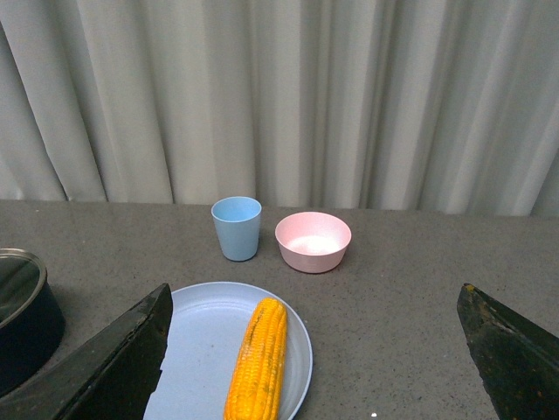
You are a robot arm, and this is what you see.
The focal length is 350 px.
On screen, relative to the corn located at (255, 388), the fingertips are higher.
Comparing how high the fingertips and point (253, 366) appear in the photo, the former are higher.
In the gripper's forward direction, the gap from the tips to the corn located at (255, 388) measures 11.8 cm.
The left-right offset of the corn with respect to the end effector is 3.1 cm to the left.
